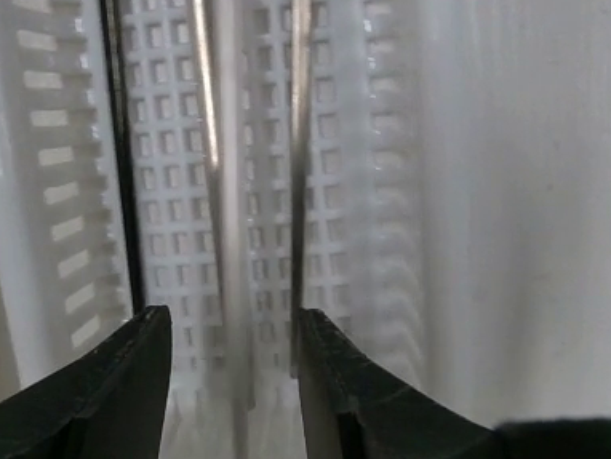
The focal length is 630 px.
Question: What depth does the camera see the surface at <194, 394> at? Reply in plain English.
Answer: About 18.3 centimetres from the camera.

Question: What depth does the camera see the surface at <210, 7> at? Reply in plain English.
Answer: About 16.5 centimetres from the camera.

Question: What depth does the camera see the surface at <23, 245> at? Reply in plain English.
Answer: About 14.8 centimetres from the camera.

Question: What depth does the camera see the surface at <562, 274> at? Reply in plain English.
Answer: About 17.9 centimetres from the camera.

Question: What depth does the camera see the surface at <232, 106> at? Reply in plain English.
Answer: About 16.7 centimetres from the camera.

